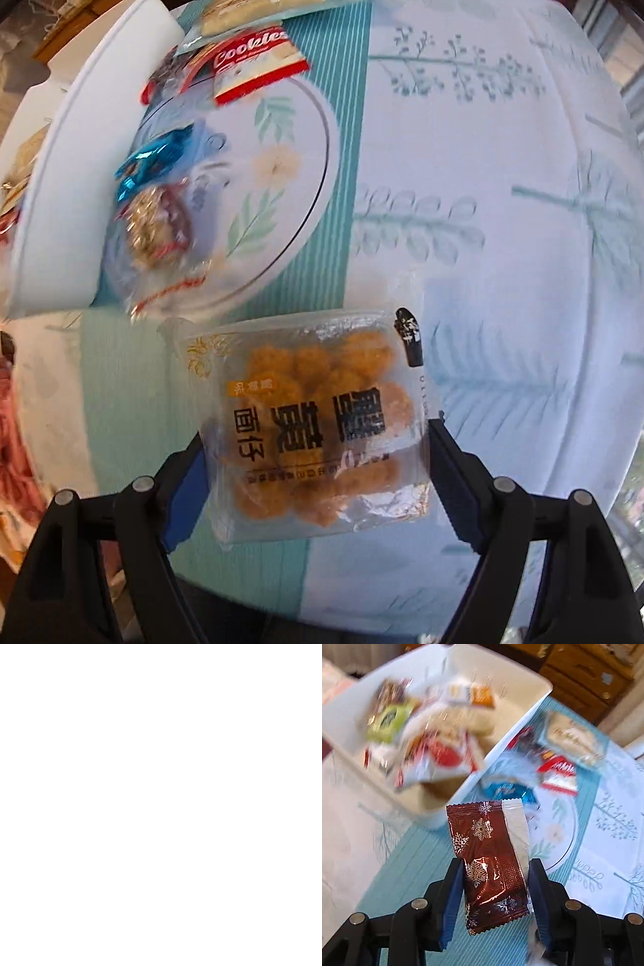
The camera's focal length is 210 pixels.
what is distance of pixel (598, 808) to the camera
[a] 34.4 cm
[b] 16.7 cm
a

What's the camera depth reading for pixel (550, 922)?
[a] 3.1 cm
[b] 2.2 cm
[c] 4.6 cm
[d] 6.7 cm
d

Range to pixel (462, 953)?
[a] 67.0 cm
[b] 21.8 cm
[c] 38.2 cm
b

how much further is pixel (375, 693) than pixel (419, 735) from the cam
[a] 3.8 cm
[b] 6.3 cm
[c] 1.4 cm
[d] 2.3 cm
b

Does pixel (433, 761) fall at a range of less than 10 cm from the camera?
[a] No
[b] Yes
a

Give the depth of pixel (501, 719) relative to the camera.
[a] 37.2 cm
[b] 59.6 cm
a

Any idea how far pixel (462, 953) is from pixel (419, 735)?
[a] 12.7 cm
[b] 6.0 cm
[c] 26.8 cm
c

